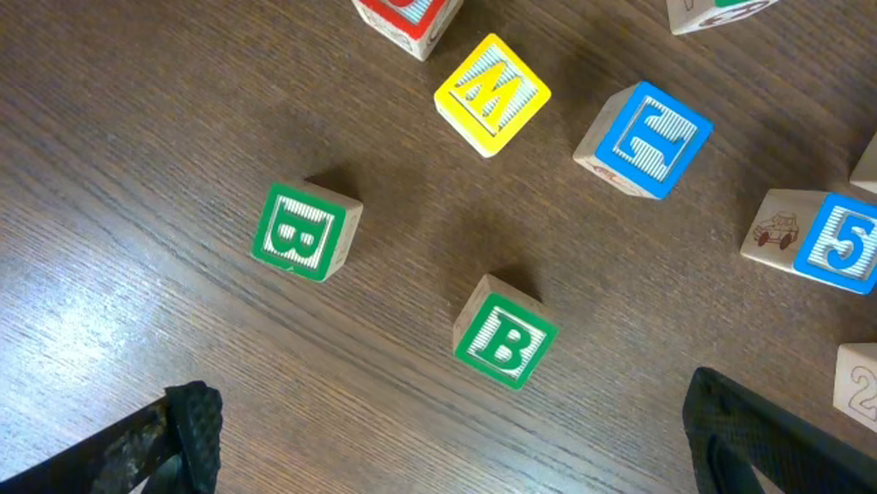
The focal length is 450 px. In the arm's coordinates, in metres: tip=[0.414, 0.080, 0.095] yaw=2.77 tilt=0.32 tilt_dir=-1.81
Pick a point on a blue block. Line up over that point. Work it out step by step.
Blue block: pixel (650, 146)
Going straight down, the gripper lands at: (447, 292)
Offset right in the image ≈ 0.070 m
Offset up in the image ≈ 0.062 m
Image right, in the arm's axes = (cos(yaw), sin(yaw)) = (cos(2.77), sin(2.77)) = (-0.932, 0.363)
Image up, in the arm's axes = (-sin(yaw), cos(yaw)) = (-0.363, -0.932)
Move = offset right × image right + offset up × image up = 0.070 × (-0.932, 0.363) + 0.062 × (-0.363, -0.932) = (-0.088, -0.032) m
Goal = tip + move = (0.414, 0.080) + (-0.088, -0.032) = (0.326, 0.048) m
Length of the move = √((-0.088)² + (-0.032)²) = 0.094 m
Lined up to begin with (within 0.02 m)? 0.094 ≥ 0.02, so no
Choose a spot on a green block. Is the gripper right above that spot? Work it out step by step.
Green block: pixel (503, 330)
Going straight down, the gripper lands at: (447, 292)
Offset right in the image ≈ 0.023 m
Offset up in the image ≈ -0.006 m
Image right, in the arm's axes = (cos(yaw), sin(yaw)) = (cos(2.77), sin(2.77)) = (-0.932, 0.363)
Image up, in the arm's axes = (-sin(yaw), cos(yaw)) = (-0.363, -0.932)
Move = offset right × image right + offset up × image up = 0.023 × (-0.932, 0.363) + (-0.006) × (-0.363, -0.932) = (-0.019, 0.014) m
Goal = tip + move = (0.414, 0.080) + (-0.019, 0.014) = (0.395, 0.094) m
Length of the move = √((-0.019)² + 0.014²) = 0.024 m
Lined up (within 0.02 m)? 0.024 ≥ 0.02, so no
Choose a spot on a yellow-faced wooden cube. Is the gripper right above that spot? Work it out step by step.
Yellow-faced wooden cube: pixel (491, 95)
Going straight down, the gripper lands at: (447, 292)
Offset right in the image ≈ 0.016 m
Offset up in the image ≈ 0.078 m
Image right, in the arm's axes = (cos(yaw), sin(yaw)) = (cos(2.77), sin(2.77)) = (-0.932, 0.363)
Image up, in the arm's axes = (-sin(yaw), cos(yaw)) = (-0.363, -0.932)
Move = offset right × image right + offset up × image up = 0.016 × (-0.932, 0.363) + 0.078 × (-0.363, -0.932) = (-0.043, -0.067) m
Goal = tip + move = (0.414, 0.080) + (-0.043, -0.067) = (0.371, 0.013) m
Length of the move = √((-0.043)² + (-0.067)²) = 0.080 m
Lined up (within 0.02 m)? 0.080 ≥ 0.02, so no
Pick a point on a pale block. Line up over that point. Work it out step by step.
Pale block: pixel (857, 356)
Going straight down, the gripper lands at: (447, 292)
Offset right in the image ≈ 0.173 m
Offset up in the image ≈ -0.022 m
Image right, in the arm's axes = (cos(yaw), sin(yaw)) = (cos(2.77), sin(2.77)) = (-0.932, 0.363)
Image up, in the arm's axes = (-sin(yaw), cos(yaw)) = (-0.363, -0.932)
Move = offset right × image right + offset up × image up = 0.173 × (-0.932, 0.363) + (-0.022) × (-0.363, -0.932) = (-0.153, 0.083) m
Goal = tip + move = (0.414, 0.080) + (-0.153, 0.083) = (0.261, 0.163) m
Length of the move = √((-0.153)² + 0.083²) = 0.174 m
Lined up to begin with (within 0.02 m)? 0.174 ≥ 0.02, so no
